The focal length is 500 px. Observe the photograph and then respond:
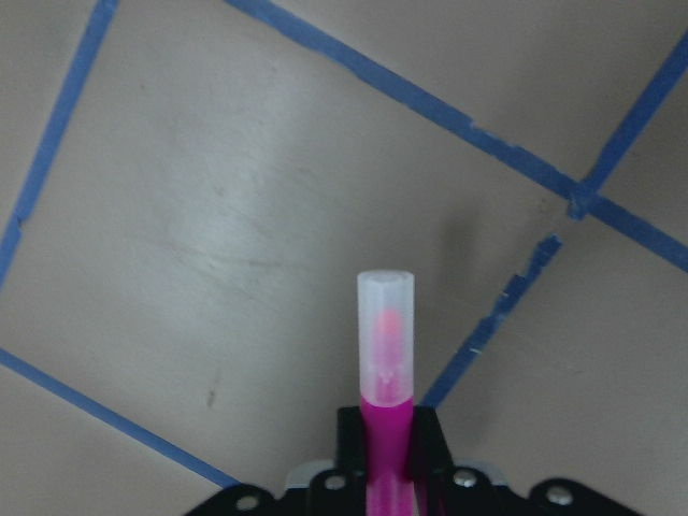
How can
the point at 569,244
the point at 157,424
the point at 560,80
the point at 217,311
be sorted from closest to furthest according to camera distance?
the point at 560,80 → the point at 569,244 → the point at 217,311 → the point at 157,424

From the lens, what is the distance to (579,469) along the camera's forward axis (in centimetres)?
28.3

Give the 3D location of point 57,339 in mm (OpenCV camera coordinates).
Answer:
(-168, 47, 285)

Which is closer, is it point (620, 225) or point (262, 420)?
point (620, 225)

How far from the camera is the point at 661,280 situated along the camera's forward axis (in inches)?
9.71

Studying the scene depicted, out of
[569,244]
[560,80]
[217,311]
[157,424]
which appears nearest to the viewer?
[560,80]

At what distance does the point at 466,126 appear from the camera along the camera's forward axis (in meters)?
0.232

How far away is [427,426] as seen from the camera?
5.52 inches

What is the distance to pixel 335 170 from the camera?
9.62 inches

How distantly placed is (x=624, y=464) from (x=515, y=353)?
94mm

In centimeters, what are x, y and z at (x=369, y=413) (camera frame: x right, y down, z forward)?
(0.5, 4.6, 14.7)

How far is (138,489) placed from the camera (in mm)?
310

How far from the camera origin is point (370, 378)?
14.7 cm

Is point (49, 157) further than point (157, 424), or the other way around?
point (157, 424)

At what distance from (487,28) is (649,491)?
0.872 ft

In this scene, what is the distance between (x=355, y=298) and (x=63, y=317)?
164 millimetres

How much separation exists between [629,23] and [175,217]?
0.749 ft

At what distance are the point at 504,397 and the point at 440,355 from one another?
0.143 ft

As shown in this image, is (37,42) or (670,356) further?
(670,356)

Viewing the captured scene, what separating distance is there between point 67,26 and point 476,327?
24.7 centimetres

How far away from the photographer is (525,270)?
25.1 centimetres

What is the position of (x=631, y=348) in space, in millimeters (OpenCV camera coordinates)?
(144, 48, 259)

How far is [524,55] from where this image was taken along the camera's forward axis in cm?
22.2
